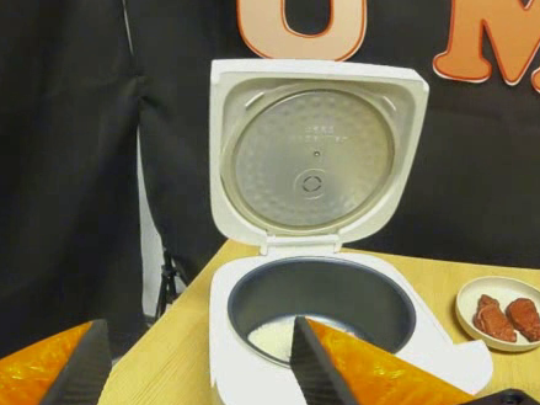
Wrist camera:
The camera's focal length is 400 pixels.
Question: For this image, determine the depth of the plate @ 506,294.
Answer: Depth: 61.9 cm.

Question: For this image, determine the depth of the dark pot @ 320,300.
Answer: Depth: 51.1 cm.

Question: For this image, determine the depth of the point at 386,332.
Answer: Depth: 42.6 cm.

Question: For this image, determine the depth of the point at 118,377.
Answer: Depth: 46.0 cm.

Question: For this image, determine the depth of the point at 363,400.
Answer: Depth: 9.5 cm.

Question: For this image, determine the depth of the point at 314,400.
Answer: Depth: 11.8 cm.

